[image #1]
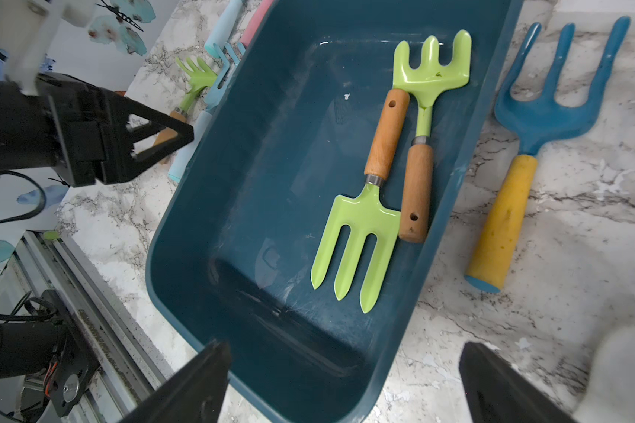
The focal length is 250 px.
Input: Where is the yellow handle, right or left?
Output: Right.
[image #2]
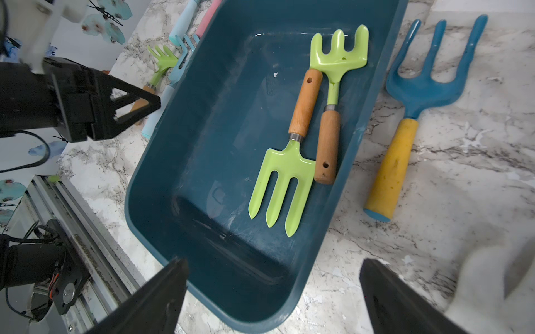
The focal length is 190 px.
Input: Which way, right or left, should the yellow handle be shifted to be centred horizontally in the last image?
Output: Left.
